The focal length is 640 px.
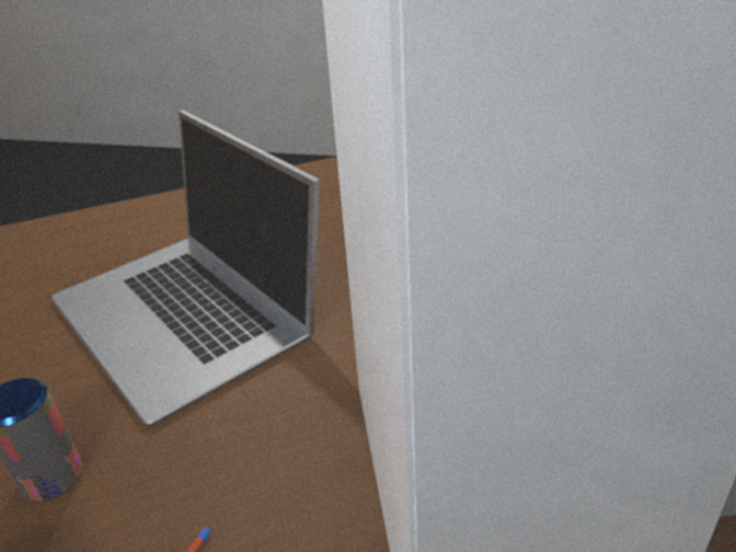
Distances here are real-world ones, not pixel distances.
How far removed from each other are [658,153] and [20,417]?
0.595m

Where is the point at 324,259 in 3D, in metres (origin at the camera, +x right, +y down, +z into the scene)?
(-0.070, -0.027, 1.026)

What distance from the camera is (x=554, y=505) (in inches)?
15.36

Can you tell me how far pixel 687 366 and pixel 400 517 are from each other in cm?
21.6

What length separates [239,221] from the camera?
922 millimetres

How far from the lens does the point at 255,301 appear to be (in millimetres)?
921

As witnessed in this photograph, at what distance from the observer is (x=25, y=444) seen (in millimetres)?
620

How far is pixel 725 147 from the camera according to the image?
0.267 m

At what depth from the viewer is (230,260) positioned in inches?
38.48

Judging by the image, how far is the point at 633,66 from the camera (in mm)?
241

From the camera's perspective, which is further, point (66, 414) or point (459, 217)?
point (66, 414)

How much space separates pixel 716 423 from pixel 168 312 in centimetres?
72.7

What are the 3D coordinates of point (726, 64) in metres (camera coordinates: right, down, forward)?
(0.136, -0.080, 0.246)

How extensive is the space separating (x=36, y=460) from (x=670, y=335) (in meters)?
0.595

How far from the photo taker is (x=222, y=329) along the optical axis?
34.32 inches

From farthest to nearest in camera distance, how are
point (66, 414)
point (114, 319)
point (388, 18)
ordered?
point (114, 319) → point (66, 414) → point (388, 18)

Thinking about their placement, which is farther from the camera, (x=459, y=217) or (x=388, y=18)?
(x=459, y=217)
